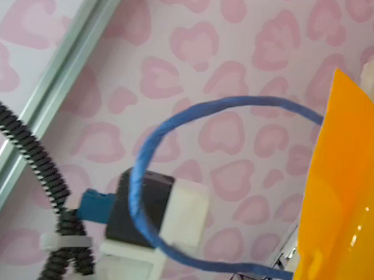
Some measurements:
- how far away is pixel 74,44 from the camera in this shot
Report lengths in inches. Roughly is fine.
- About 18 inches.
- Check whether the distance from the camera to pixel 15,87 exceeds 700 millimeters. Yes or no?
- No.
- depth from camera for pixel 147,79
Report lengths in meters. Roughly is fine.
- About 0.53 meters.
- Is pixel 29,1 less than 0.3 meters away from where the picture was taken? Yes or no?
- No.
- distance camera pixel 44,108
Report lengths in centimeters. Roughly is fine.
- About 49 centimeters.
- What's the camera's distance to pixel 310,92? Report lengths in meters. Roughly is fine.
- About 0.58 meters.
